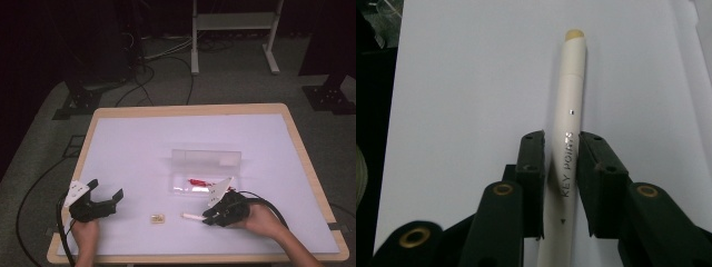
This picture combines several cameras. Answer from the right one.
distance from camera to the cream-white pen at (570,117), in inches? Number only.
4.1
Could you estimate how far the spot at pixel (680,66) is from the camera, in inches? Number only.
5.0
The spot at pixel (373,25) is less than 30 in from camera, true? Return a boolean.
False
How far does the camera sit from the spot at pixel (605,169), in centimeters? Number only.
7.0
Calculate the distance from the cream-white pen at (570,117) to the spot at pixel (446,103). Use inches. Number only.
2.7
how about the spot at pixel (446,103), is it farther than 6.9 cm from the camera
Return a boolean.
True
